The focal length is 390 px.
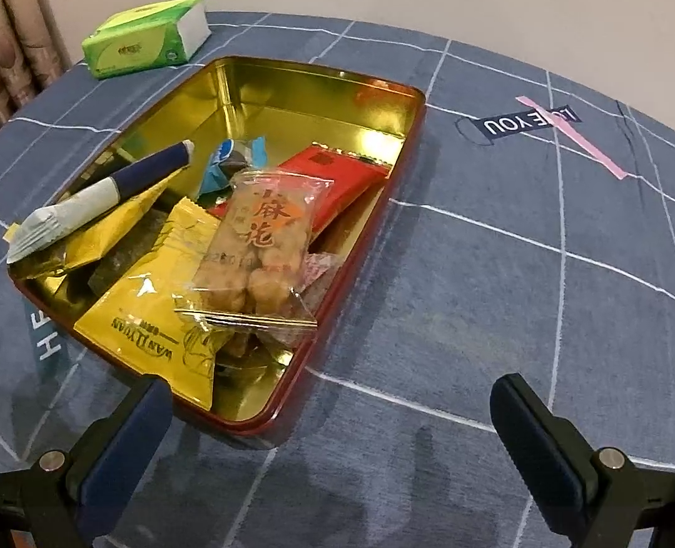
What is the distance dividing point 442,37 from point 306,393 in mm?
436

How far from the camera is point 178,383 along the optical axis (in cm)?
14.8

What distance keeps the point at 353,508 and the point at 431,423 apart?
53 millimetres

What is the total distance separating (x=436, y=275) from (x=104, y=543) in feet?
0.752

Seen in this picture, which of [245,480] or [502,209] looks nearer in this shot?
[245,480]

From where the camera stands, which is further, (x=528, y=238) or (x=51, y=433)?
(x=528, y=238)

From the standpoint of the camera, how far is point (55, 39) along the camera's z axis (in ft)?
1.956

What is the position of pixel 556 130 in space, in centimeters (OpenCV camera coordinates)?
(20.4, -13.1, 29.8)

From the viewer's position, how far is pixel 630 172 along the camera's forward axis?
274 millimetres

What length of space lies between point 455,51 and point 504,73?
0.208ft

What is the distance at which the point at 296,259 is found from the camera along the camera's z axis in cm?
14.8

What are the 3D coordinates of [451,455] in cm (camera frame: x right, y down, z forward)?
(5.3, 8.4, 15.9)

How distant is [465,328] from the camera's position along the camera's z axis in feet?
0.640

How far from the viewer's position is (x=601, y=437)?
15.6 cm

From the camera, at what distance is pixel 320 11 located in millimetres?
424

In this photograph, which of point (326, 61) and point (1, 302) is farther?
point (326, 61)

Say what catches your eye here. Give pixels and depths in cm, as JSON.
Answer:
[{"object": "open gold tin", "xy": [309, 92], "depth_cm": 27.2}]

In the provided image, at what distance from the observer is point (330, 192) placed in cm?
21.3
